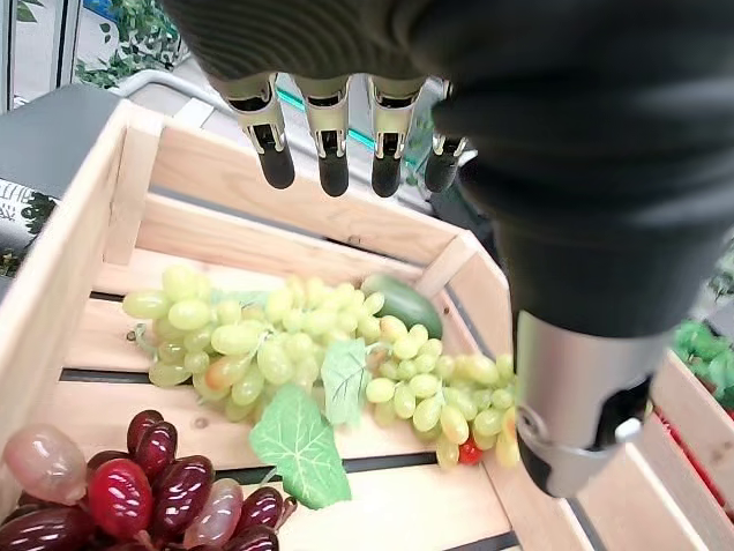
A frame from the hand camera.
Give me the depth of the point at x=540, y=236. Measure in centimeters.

6.0 centimeters

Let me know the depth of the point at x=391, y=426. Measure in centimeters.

33.7 centimeters

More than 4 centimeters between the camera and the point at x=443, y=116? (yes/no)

Yes

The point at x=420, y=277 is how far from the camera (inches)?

17.6 inches

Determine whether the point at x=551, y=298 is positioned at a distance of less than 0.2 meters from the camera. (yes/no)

Yes

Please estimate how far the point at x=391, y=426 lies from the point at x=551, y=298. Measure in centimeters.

30.6 centimeters

